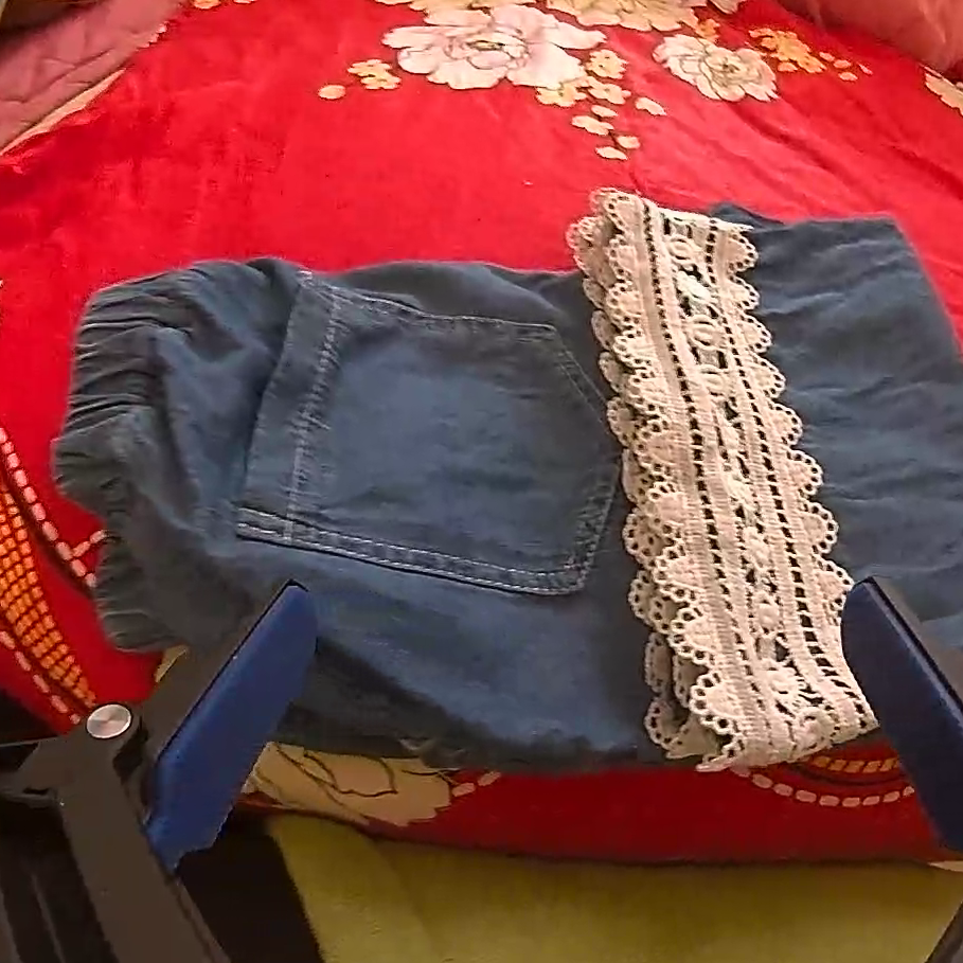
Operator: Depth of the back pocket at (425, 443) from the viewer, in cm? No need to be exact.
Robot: 19 cm.
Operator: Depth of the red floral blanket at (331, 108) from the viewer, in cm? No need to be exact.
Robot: 34 cm.
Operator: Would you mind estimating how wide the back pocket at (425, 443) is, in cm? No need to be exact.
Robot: 11 cm.
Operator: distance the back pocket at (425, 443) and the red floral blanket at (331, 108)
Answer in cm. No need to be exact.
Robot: 26 cm.
